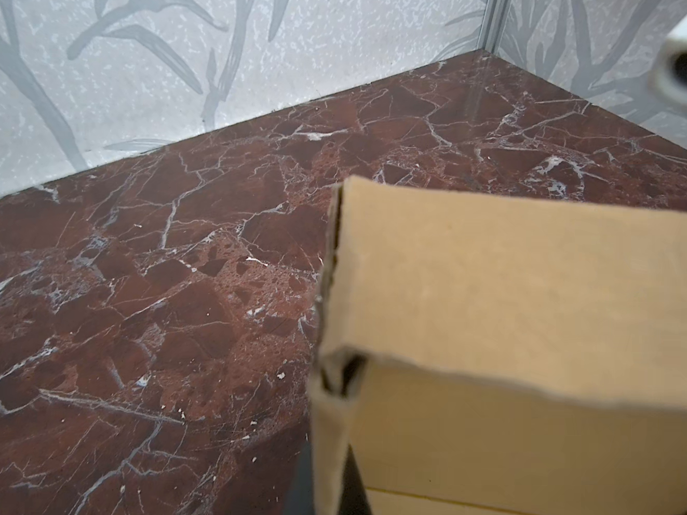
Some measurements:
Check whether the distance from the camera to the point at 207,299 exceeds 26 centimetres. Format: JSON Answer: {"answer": true}
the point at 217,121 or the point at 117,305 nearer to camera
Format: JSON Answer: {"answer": "point at 117,305"}
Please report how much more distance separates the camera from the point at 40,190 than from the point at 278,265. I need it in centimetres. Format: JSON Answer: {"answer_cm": 8.7}
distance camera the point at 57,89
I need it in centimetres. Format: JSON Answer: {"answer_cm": 46.2}
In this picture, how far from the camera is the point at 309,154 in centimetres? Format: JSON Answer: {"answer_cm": 51.7}
